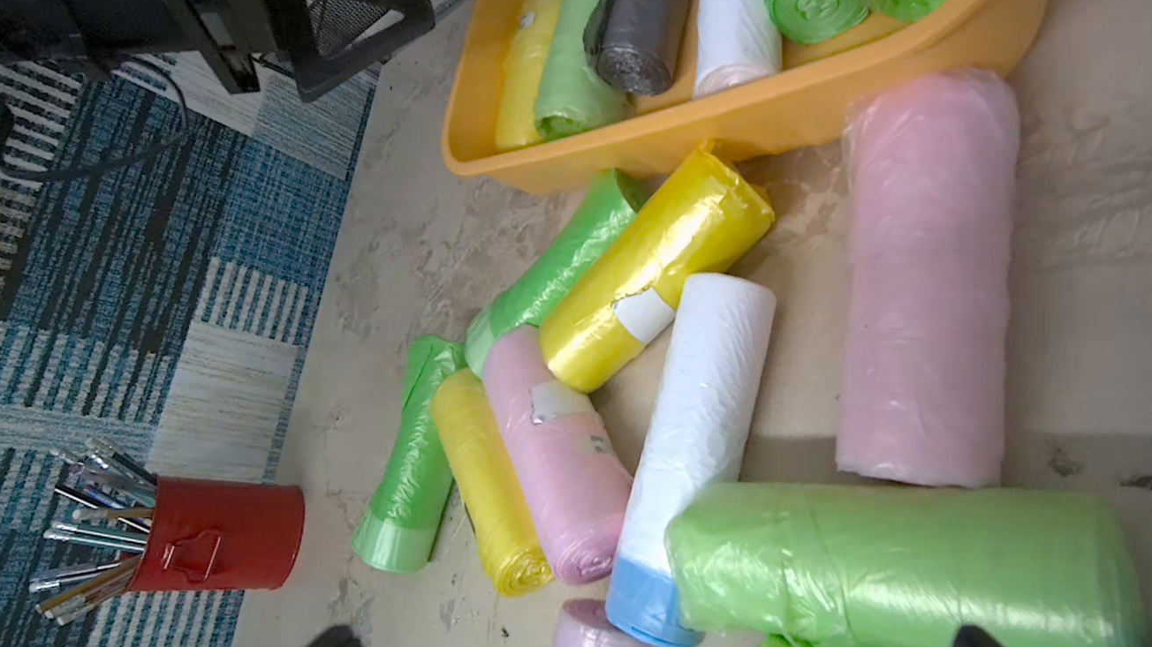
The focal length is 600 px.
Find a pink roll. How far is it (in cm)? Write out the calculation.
Position in the image: (936, 132)
Endpoints: (922, 483), (934, 76)
Size in pixels = √((934 − 922)² + (483 − 76)²) = 407 px
Actual size ≈ 13.0 cm
Distance = focal length × actual size / size in pixels = 600 × 13.0 / 407 = 19.2 cm
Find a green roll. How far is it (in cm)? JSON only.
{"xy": [860, 570], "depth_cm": 18.5}
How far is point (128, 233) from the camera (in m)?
0.620
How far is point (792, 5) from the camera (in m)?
0.279
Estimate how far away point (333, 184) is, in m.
0.778
